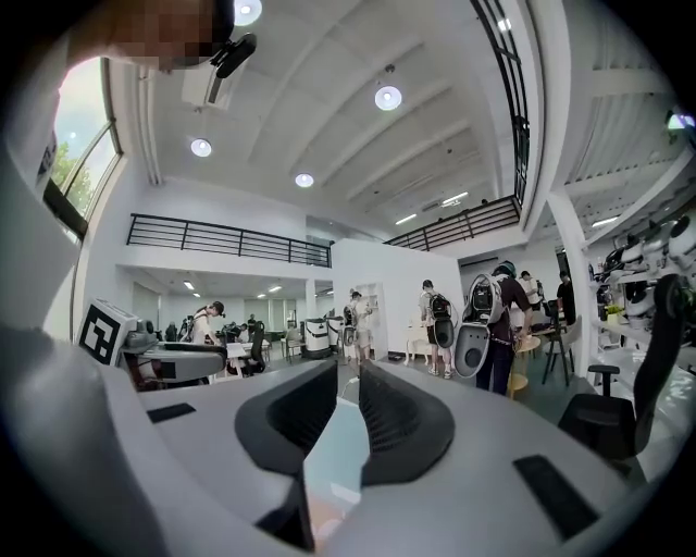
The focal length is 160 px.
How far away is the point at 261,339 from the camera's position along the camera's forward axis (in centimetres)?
241.6

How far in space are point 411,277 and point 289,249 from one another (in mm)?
3651

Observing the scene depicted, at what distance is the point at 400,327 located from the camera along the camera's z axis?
12.181 feet

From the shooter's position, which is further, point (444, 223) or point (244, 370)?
point (444, 223)

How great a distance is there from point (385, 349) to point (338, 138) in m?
6.066

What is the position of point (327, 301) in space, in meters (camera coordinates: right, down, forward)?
(-1.083, 1.068, 8.029)

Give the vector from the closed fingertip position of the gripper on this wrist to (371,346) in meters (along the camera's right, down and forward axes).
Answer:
(0.506, 1.479, 3.529)

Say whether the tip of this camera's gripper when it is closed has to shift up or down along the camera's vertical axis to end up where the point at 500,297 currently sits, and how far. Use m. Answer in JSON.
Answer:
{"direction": "down", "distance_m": 0.082}

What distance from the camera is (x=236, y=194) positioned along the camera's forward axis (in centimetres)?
391.8

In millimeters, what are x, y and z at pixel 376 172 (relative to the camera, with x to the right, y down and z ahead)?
(1003, -4013, 5427)

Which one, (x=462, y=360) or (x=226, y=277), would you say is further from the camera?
(x=226, y=277)

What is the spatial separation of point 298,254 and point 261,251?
1.236 m

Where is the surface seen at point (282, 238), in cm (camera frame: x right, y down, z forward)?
(-206.9, -127.3, 474.4)

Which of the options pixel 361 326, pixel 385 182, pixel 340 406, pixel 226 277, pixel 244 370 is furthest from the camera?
pixel 385 182

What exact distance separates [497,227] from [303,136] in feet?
19.321

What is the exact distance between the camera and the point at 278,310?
7942 millimetres

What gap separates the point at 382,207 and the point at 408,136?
359.9 centimetres

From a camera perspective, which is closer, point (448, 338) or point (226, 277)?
point (448, 338)

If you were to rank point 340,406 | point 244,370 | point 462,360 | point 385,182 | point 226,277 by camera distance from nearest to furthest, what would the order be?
point 340,406
point 462,360
point 244,370
point 226,277
point 385,182

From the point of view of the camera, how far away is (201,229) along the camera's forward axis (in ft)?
10.656

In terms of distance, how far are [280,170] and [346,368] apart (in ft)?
20.437

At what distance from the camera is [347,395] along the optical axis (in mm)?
2085

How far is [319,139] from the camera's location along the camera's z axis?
3.975 meters

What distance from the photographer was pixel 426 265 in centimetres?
339.0

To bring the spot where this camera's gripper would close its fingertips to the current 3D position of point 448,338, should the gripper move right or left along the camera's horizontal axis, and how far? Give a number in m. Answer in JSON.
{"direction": "right", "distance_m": 1.518}

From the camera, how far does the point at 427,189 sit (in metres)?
6.175

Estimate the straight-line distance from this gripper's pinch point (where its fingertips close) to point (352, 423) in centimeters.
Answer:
76.0
